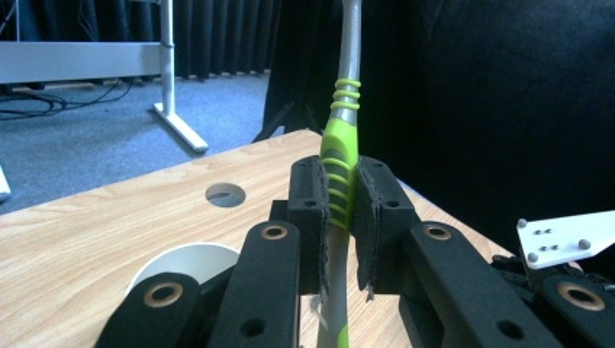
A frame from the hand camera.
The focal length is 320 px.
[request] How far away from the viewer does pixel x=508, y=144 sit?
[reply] Approximately 43.1 inches
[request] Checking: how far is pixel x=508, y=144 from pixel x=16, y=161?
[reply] Approximately 72.4 inches
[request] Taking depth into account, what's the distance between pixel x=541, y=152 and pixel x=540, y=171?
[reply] Approximately 2.5 inches
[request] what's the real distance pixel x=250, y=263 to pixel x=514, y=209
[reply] Approximately 51.5 inches
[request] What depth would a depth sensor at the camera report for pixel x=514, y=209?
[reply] Approximately 44.2 inches
